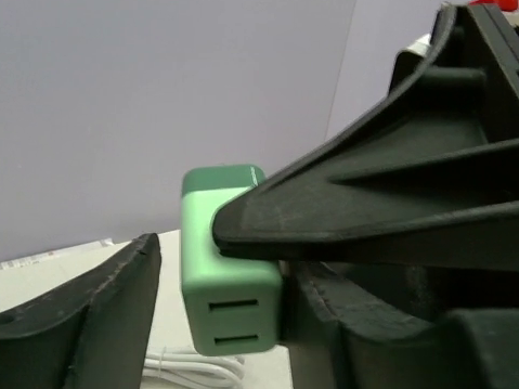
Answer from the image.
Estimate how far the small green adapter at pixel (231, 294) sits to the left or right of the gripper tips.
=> right by 0.5 cm
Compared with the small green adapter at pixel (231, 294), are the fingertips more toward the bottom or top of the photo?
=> top
